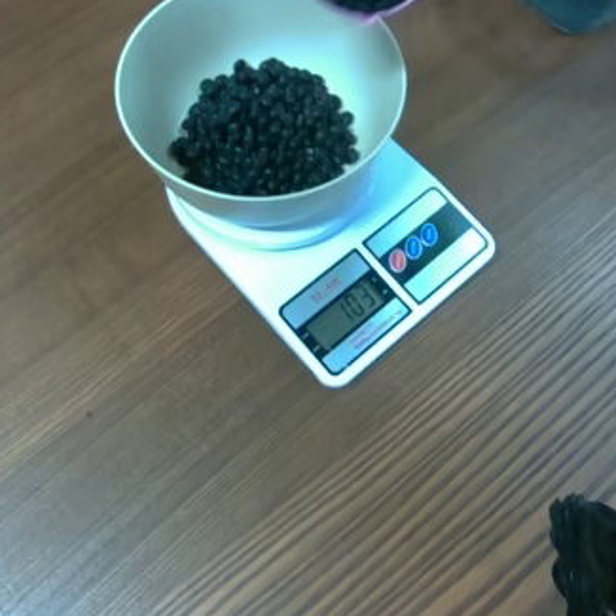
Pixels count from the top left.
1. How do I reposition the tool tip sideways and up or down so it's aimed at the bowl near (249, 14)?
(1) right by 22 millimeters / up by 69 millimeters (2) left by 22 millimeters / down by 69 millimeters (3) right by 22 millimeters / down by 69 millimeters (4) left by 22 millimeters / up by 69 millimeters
(4)
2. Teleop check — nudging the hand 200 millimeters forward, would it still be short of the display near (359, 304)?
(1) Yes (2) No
(1)
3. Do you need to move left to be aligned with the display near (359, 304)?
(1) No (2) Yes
(1)
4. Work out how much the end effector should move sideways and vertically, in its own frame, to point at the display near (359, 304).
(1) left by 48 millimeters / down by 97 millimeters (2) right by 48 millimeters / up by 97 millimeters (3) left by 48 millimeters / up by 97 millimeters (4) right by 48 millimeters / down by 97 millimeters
(4)
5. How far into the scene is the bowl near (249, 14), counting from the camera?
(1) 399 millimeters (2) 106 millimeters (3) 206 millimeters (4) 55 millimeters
(1)
